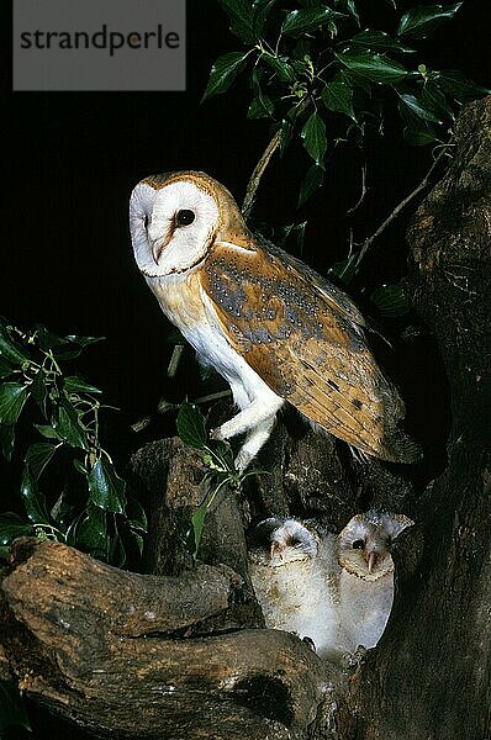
Question: Which one is closer to the lens, pixel (481, 148) or the thin twig at (399, 209), in this image?
Answer: pixel (481, 148)

Question: How far off is pixel (317, 486) from whoever took this picture? A rough figure will do.
Answer: 1.5 meters

Question: Please report the distance between the lens and pixel (188, 249). A rough figure will do.
Answer: 1.4 meters

Question: Give the 3D distance separating pixel (284, 386) and the thin twig at (399, 209). A rough figure will do.
Answer: 0.2 meters

Question: From where this photo was taken, how far away is pixel (284, 386)? A rough figure will do.
Answer: 1.4 meters

